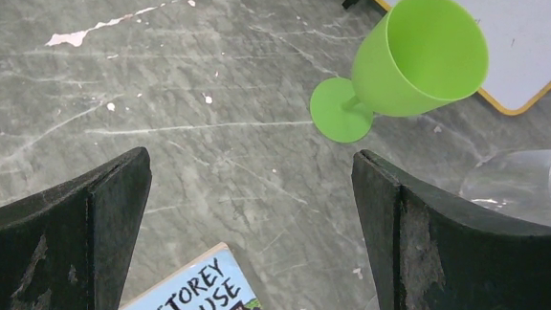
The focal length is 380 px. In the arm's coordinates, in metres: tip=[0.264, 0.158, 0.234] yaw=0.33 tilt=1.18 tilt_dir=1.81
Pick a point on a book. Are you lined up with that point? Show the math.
Book: pixel (206, 304)
Spot straight below the gripper: (211, 193)
Offset right in the image: about -0.002 m
Offset up in the image: about -0.093 m
Image right, in the arm's axes = (cos(yaw), sin(yaw)) = (cos(0.33), sin(0.33)) = (0.946, 0.324)
Image up, in the arm's axes = (-sin(yaw), cos(yaw)) = (-0.324, 0.946)
Move = offset right * image right + offset up * image up = -0.002 * (0.946, 0.324) + (-0.093) * (-0.324, 0.946) = (0.028, -0.089) m
Target = tip + move = (0.264, 0.158) + (0.028, -0.089) = (0.292, 0.069) m
Length of the move = sqrt(0.028^2 + (-0.089)^2) = 0.093 m
Lined up (within 0.02 m)? 0.093 >= 0.02, so no
